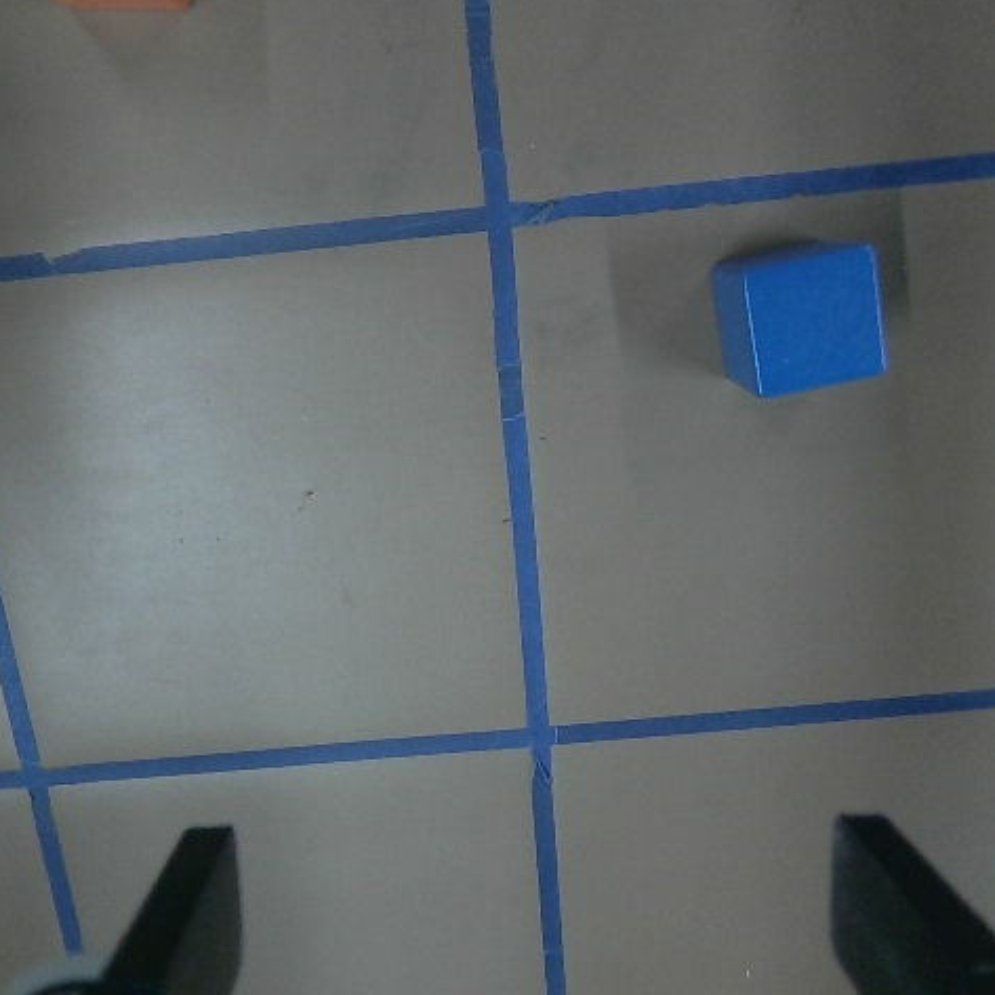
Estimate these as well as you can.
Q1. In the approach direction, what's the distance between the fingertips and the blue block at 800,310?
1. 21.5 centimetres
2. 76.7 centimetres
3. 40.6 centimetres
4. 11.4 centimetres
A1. 1.

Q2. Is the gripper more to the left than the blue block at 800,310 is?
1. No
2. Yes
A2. 2.

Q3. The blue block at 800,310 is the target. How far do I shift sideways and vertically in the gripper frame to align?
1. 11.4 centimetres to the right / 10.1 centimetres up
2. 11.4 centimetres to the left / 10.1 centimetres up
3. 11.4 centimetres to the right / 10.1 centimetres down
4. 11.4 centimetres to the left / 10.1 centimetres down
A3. 1.

